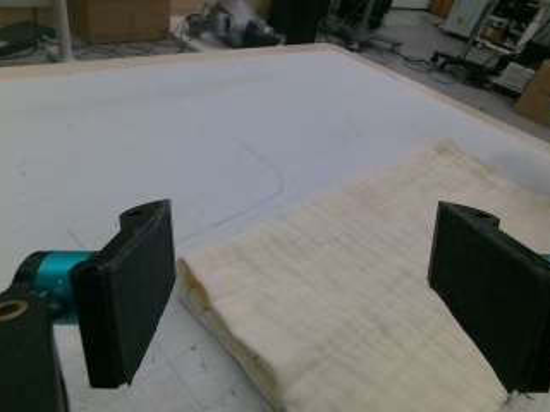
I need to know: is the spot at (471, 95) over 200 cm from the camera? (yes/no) yes
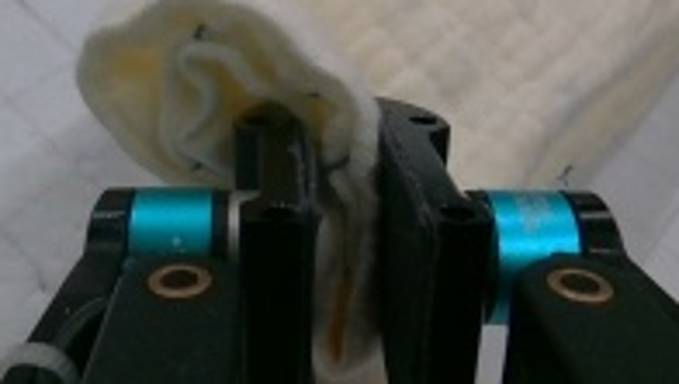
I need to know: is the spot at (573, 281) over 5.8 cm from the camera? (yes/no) yes
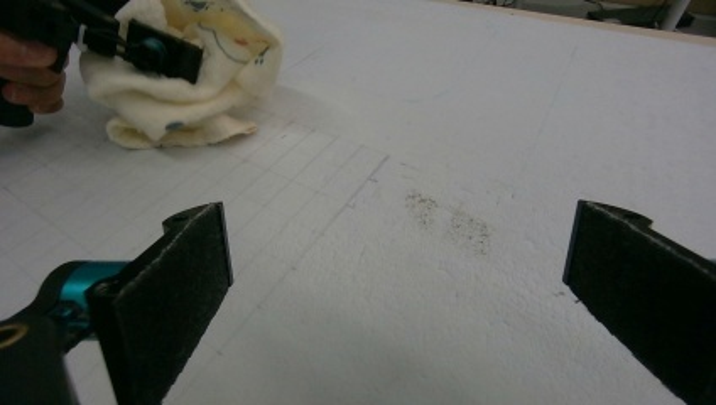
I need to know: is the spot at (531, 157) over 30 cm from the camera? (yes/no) no
